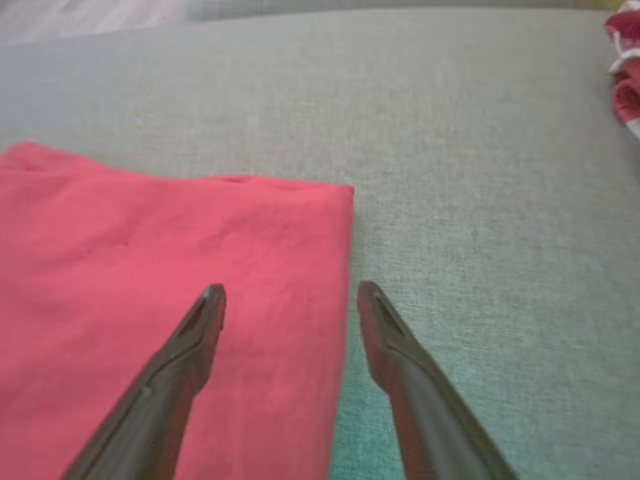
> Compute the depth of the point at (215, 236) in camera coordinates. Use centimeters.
13.3 centimeters
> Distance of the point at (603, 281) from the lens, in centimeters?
14.9 centimeters
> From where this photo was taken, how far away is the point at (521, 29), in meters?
0.273 meters
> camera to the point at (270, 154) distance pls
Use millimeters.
192 millimeters
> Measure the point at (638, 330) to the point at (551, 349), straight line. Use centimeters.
3.8 centimeters
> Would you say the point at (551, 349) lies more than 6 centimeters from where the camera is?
Yes
